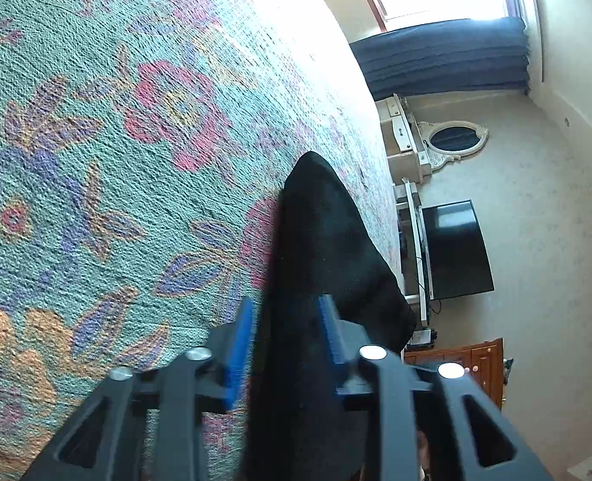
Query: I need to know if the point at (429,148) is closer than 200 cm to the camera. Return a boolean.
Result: False
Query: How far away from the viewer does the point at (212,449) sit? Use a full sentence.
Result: Judging by eye, the point at (212,449) is 9.2 cm from the camera.
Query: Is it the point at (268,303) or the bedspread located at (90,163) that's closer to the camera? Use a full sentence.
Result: Of the point at (268,303) and the bedspread located at (90,163), the lower depth value goes to the bedspread located at (90,163).
